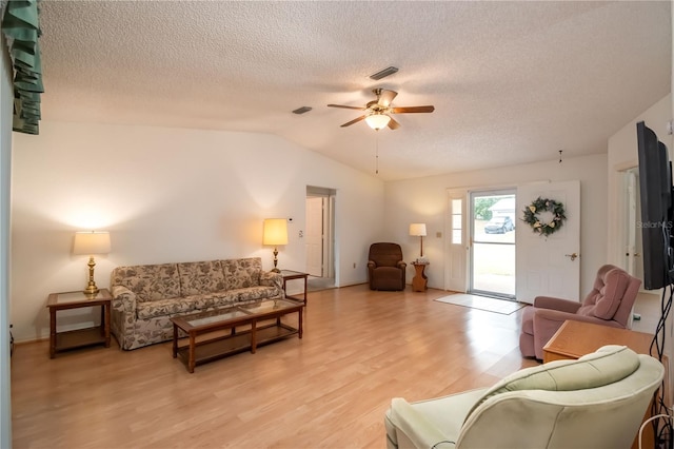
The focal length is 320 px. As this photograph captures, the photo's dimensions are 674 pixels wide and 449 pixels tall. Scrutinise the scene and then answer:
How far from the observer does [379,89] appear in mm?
3219

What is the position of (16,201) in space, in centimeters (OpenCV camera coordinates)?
(-342, -24, 345)

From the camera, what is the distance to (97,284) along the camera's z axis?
12.9ft

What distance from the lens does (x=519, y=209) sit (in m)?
5.43

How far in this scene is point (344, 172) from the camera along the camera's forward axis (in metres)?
6.70

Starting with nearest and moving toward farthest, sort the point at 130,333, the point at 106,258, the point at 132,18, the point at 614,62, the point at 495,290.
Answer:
the point at 132,18, the point at 614,62, the point at 130,333, the point at 106,258, the point at 495,290

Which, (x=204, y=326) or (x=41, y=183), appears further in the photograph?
(x=41, y=183)

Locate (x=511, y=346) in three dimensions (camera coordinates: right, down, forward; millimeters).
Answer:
(1918, 1338, 3557)

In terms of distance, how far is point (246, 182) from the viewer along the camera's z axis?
520 cm

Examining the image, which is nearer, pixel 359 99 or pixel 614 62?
pixel 614 62

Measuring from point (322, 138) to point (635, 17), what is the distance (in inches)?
153

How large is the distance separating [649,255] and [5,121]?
8.78 feet

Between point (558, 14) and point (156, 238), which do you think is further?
point (156, 238)

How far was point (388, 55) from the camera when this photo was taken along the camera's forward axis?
2.61 m

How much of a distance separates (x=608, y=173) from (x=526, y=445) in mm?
4937

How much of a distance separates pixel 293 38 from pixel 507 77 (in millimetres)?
1984

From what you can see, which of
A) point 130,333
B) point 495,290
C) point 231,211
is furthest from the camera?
point 495,290

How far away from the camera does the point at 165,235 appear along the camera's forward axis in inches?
173

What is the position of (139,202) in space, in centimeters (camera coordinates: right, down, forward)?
(-257, -28, 421)

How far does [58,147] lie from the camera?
367 cm

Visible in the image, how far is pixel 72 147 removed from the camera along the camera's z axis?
375 cm

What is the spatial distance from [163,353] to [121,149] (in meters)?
2.57

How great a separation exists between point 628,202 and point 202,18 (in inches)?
199
